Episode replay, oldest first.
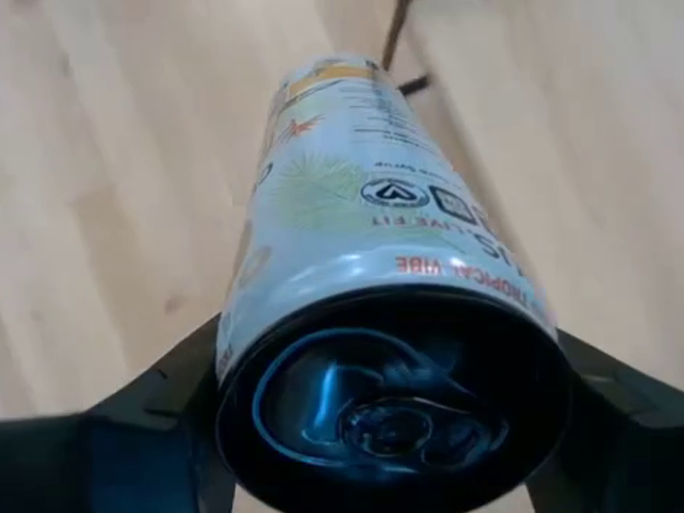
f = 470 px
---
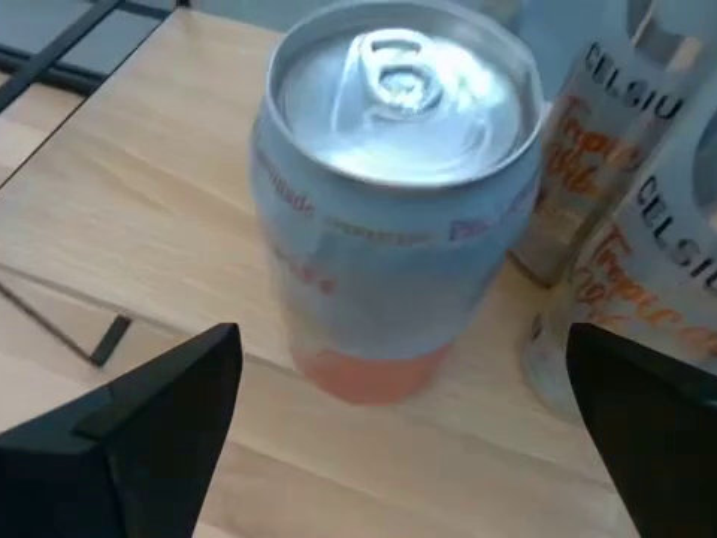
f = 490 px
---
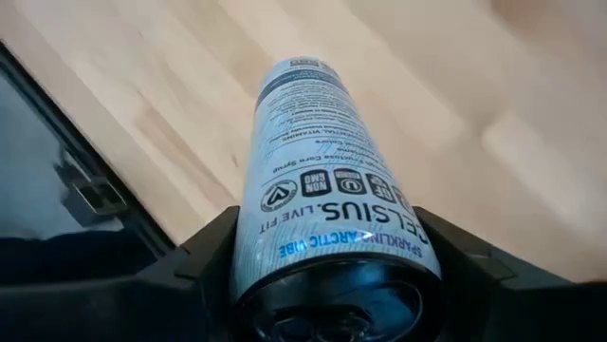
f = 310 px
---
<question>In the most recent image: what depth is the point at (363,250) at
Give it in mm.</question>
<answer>62 millimetres, roughly.</answer>
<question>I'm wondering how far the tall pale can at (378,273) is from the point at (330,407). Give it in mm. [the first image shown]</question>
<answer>The distance is about 24 millimetres.</answer>
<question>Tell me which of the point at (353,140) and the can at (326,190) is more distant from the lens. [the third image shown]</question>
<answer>The point at (353,140) is the farther one.</answer>
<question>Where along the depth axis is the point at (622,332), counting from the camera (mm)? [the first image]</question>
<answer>It's roughly 284 millimetres from the lens.</answer>
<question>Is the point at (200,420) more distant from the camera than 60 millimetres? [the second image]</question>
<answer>Yes.</answer>
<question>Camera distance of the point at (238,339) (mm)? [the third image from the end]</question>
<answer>That's 70 millimetres.</answer>
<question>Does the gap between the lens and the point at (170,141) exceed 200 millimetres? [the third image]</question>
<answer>Yes.</answer>
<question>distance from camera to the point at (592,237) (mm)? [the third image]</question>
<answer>Estimated at 293 millimetres.</answer>
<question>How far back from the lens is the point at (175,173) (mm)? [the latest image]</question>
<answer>It's 367 millimetres away.</answer>
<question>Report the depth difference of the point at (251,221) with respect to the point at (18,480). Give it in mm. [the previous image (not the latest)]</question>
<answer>Estimated 180 millimetres.</answer>
